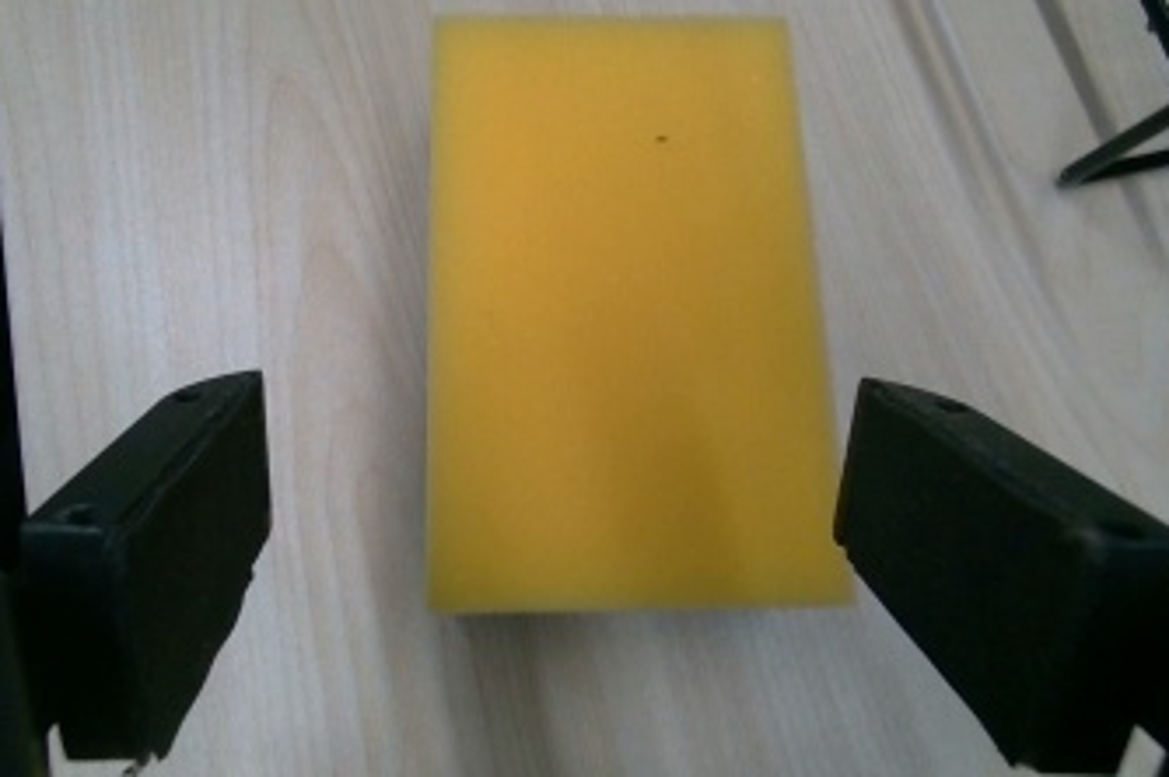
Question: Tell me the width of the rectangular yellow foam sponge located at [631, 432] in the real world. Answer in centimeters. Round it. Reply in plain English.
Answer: Maybe 7 cm.

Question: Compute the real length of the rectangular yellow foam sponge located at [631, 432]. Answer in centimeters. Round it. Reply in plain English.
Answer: I'd say 11 cm.

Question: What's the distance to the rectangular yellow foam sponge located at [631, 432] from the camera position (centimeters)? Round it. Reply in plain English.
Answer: The camera is 13 cm from the rectangular yellow foam sponge located at [631, 432].

